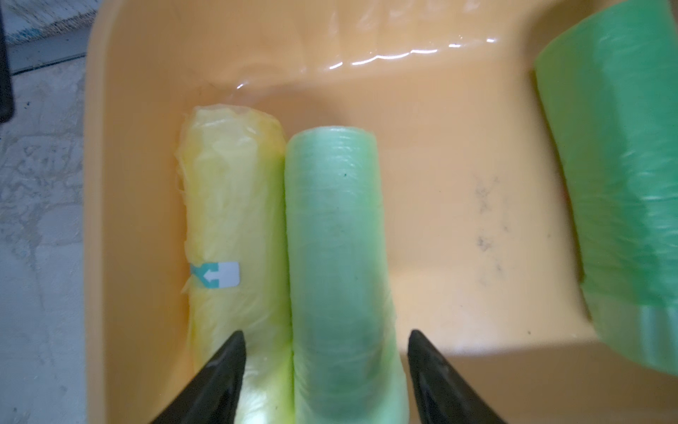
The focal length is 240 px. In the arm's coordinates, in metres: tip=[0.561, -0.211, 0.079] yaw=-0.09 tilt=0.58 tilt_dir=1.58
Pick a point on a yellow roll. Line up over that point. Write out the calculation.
Yellow roll: pixel (231, 149)
Spot straight below the gripper: (332, 310)
Offset right in the picture: about -0.041 m
Offset up in the picture: about 0.074 m
Picture right, in the arm's axes = (cos(yaw), sin(yaw)) = (cos(-0.09), sin(-0.09)) = (0.996, -0.090)
Picture up, in the arm's axes = (-sin(yaw), cos(yaw)) = (0.090, 0.996)
Move = offset right * picture right + offset up * picture up = -0.041 * (0.996, -0.090) + 0.074 * (0.090, 0.996) = (-0.034, 0.077) m
New position = tip + move = (0.561, -0.211) + (-0.034, 0.077) = (0.527, -0.134) m
Length of the move = sqrt((-0.034)^2 + 0.077^2) = 0.084 m
Lined up to begin with (within 0.02 m)? 0.084 >= 0.02, so no
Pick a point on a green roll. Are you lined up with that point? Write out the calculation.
Green roll: pixel (606, 68)
Spot straight below the gripper: (332, 310)
Offset right in the picture: about 0.120 m
Offset up in the picture: about 0.104 m
Picture right, in the arm's axes = (cos(yaw), sin(yaw)) = (cos(-0.09), sin(-0.09)) = (0.996, -0.090)
Picture up, in the arm's axes = (-sin(yaw), cos(yaw)) = (0.090, 0.996)
Move = offset right * picture right + offset up * picture up = 0.120 * (0.996, -0.090) + 0.104 * (0.090, 0.996) = (0.129, 0.093) m
New position = tip + move = (0.561, -0.211) + (0.129, 0.093) = (0.690, -0.118) m
Length of the move = sqrt(0.129^2 + 0.093^2) = 0.159 m
Lined up (within 0.02 m)? 0.159 >= 0.02, so no
